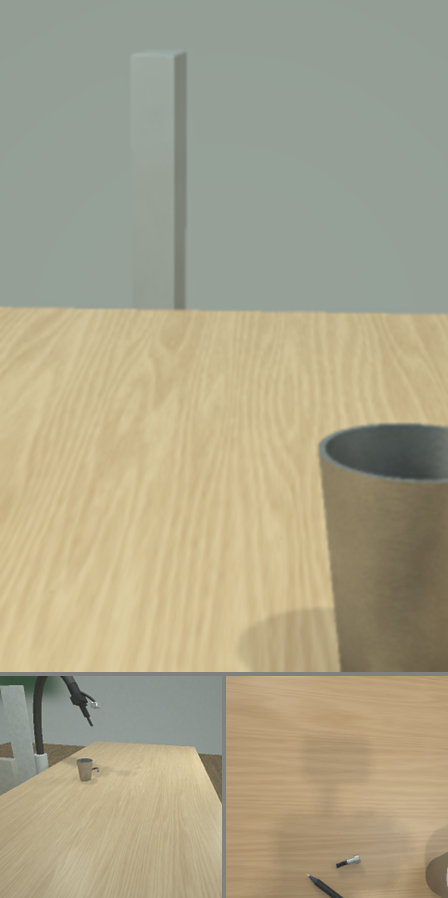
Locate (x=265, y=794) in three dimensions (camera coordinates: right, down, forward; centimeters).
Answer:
(-9.1, 1.4, 35.4)

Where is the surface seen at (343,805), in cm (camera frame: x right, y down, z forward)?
(1.1, 2.8, 34.7)

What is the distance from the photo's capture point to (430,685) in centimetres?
40.8

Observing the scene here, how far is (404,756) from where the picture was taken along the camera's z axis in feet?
1.21

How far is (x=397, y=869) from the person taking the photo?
1.033 ft

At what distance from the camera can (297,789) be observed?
0.36m

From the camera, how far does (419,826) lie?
13.15 inches

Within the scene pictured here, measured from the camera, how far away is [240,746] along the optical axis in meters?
0.38

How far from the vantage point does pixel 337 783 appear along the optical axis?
0.36 m

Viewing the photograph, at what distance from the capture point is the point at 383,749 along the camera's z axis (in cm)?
37.3

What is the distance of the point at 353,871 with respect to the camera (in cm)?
31.7
